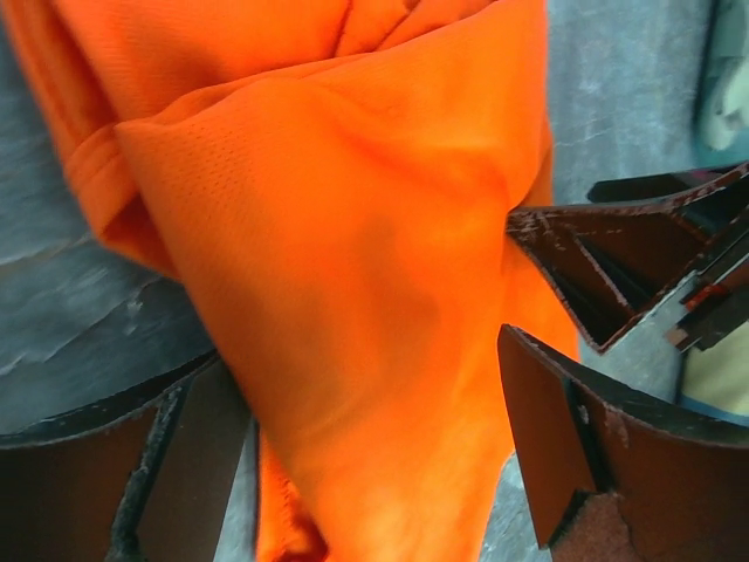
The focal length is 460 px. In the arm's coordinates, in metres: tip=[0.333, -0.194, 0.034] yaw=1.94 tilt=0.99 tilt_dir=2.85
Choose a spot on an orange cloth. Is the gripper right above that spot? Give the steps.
Orange cloth: pixel (316, 160)
Going straight down, the gripper lands at: (376, 340)
Gap right in the picture ≈ -0.023 m
Gap up in the picture ≈ 0.054 m
Picture right, in the arm's axes = (cos(yaw), sin(yaw)) = (cos(1.94), sin(1.94)) = (-0.361, 0.933)
Picture up, in the arm's axes = (-sin(yaw), cos(yaw)) = (-0.933, -0.361)
Move = gap right * picture right + gap up * picture up = -0.023 * (-0.361, 0.933) + 0.054 * (-0.933, -0.361) = (-0.042, -0.041) m
Target = tip + move = (0.333, -0.194) + (-0.042, -0.041) = (0.291, -0.235) m
Length of the move = sqrt((-0.042)^2 + (-0.041)^2) = 0.059 m
Lined up (within 0.02 m)? 0.059 >= 0.02, so no
